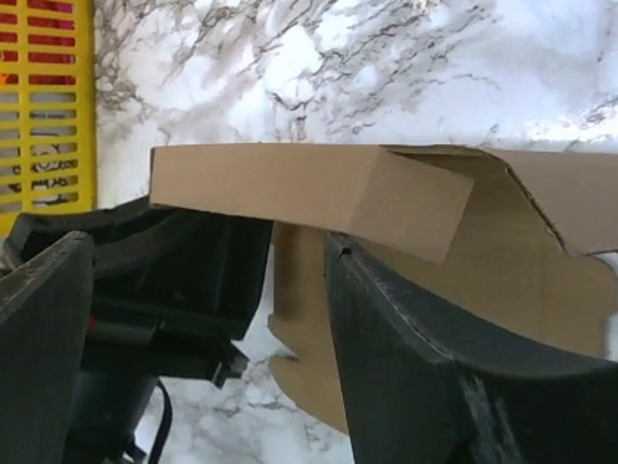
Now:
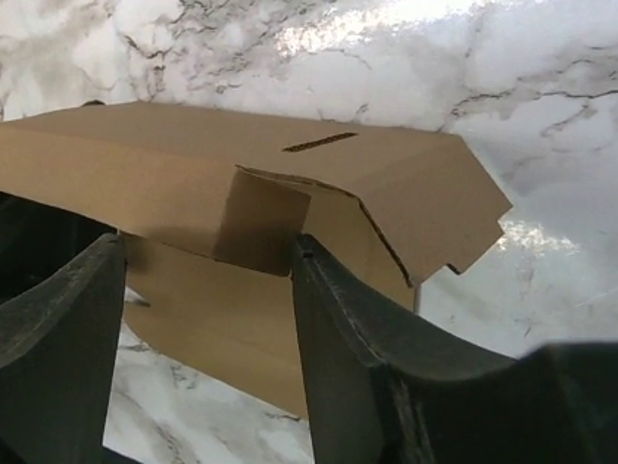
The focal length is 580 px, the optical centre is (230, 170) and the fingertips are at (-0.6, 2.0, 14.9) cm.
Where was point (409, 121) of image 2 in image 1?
[543, 136]
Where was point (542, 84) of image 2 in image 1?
out of view
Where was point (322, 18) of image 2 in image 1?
[450, 48]
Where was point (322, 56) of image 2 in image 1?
[451, 84]
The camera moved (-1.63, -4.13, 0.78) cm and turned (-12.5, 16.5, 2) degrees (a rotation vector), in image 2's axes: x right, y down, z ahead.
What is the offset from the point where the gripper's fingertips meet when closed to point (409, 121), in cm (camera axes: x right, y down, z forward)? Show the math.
In image 1: (543, 136)
Lens distortion: small
Corrected for the turn = (543, 136) rotated by (12.5, -16.5, -2) degrees = (355, 7)
Parallax in y = 7 - 121 = -114 px
Pixels from centre = 7 - 170 = -163 px
Depth = (focal length · move down - pixels from centre · move ahead) / parallax = (580 · (-4.13) - (-163) · 0.78) / (-114) = (-2395.4 - (-127.14)) / (-114) = -2268.26 / (-114) = 19.9 cm
Right of the camera = (x - centre x) · depth / focal length = (409 - 230) · 19.9 / 580 = 6.1 cm
Down from the camera = (y - centre y) · depth / focal length = (121 - 170) · 19.9 / 580 = -1.7 cm
Offset = (right, down, depth) - fingertips = (6.1, -1.7, 19.9) - (-0.6, 2.0, 14.9) = (6.7, -3.7, 5.0) cm
Between the fingers? no
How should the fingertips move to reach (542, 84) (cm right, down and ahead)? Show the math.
In image 1: out of view, so can't triangulate
Estimated depth ≈ 17.0 cm
Right of the camera = (x - centre x) · depth / focal length = (542 - 230) · 17.0 / 580 = 9.1 cm
Down from the camera = (y - centre y) · depth / focal length = (84 - 170) · 17.0 / 580 = -2.5 cm
Offset = (right, down, depth) - fingertips = (9.1, -2.5, 17.0) - (-0.6, 2.0, 14.9) = (9.7, -4.5, 2.1) cm
Between the fingers? no
